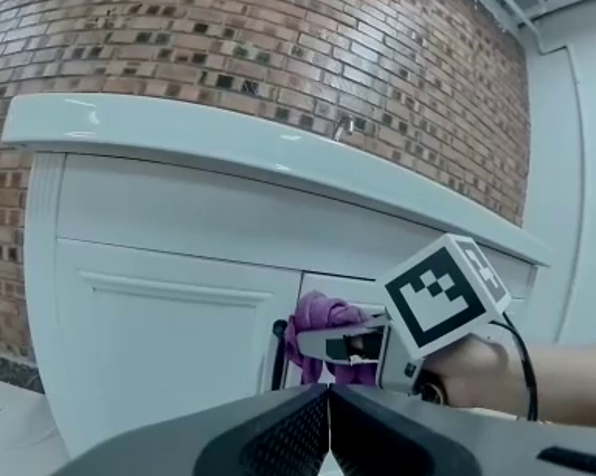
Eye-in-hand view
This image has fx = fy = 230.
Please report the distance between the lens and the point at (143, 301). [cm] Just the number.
23.4
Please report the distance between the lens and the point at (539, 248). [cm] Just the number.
35.9
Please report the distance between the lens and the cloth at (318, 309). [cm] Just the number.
23.0
